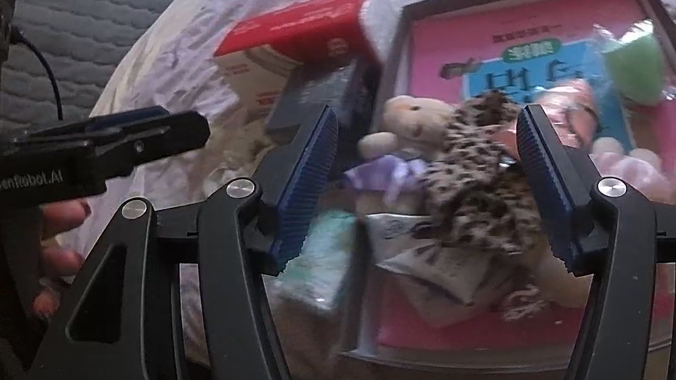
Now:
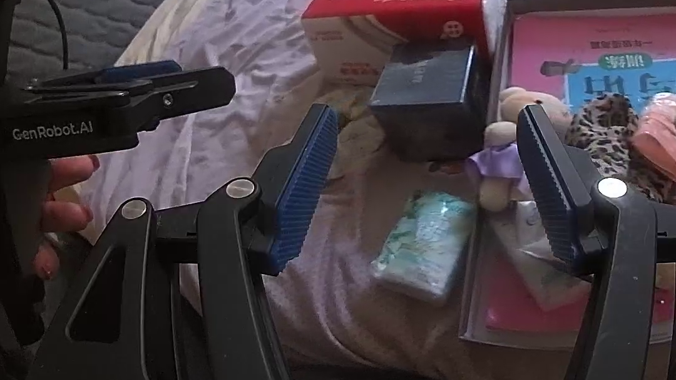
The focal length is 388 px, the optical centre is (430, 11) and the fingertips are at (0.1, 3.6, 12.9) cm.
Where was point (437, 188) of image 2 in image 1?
[331, 205]
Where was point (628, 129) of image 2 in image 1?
[503, 127]
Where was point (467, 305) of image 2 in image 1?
[355, 321]
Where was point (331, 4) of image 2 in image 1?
[237, 40]
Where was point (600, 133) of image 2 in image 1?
[468, 135]
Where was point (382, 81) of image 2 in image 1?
[277, 106]
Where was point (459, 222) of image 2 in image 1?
[346, 238]
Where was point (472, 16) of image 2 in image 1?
[353, 30]
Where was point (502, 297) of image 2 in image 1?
[391, 313]
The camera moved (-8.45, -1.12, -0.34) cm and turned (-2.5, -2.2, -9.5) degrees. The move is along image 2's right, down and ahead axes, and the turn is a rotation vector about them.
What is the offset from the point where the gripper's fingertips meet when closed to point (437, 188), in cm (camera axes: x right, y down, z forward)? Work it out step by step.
Same point in image 1: (331, 205)
Lens distortion: too large to triangulate
Depth ~ 27.8 cm
Right of the camera ~ 0.6 cm
Down from the camera ~ 13.7 cm
Offset = (right, down, depth) - fingertips = (0.6, 13.7, 27.8) - (0.1, 3.6, 12.9) = (0.5, 10.1, 14.9) cm
Would the fingertips close on that exact spot? no
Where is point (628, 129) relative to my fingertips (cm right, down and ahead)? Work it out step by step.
Same point in image 1: (503, 127)
Lens distortion: too large to triangulate
Depth ~ 20.6 cm
Right of the camera ~ 12.1 cm
Down from the camera ~ 7.2 cm
Offset = (right, down, depth) - fingertips = (12.1, 7.2, 20.6) - (0.1, 3.6, 12.9) = (12.0, 3.6, 7.7) cm
Would the fingertips close on that exact spot? no
